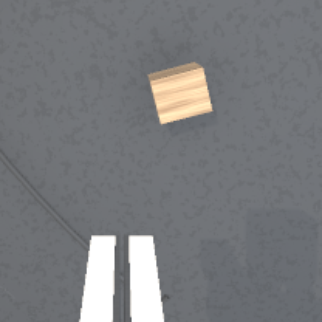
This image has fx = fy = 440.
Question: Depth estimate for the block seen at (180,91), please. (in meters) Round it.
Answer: 0.25 m

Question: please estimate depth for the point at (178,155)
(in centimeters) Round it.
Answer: 29 cm

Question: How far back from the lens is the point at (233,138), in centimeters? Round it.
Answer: 29 cm

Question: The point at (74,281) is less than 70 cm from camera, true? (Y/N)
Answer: Y

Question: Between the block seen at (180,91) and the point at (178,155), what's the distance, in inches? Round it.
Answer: 2 in

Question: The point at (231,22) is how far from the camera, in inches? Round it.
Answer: 11 in

